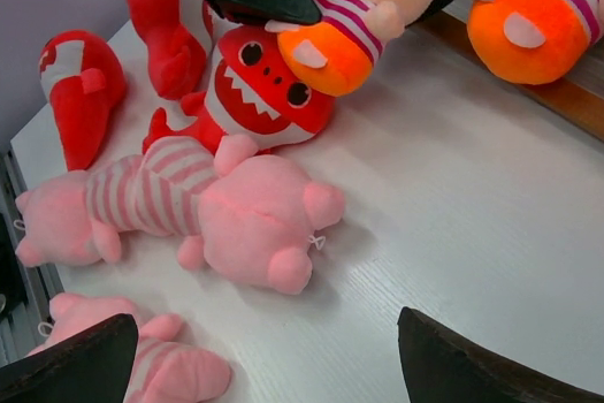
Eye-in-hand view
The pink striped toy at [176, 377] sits 230 mm from the gripper's fingertips.
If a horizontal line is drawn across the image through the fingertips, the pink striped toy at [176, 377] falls below it.
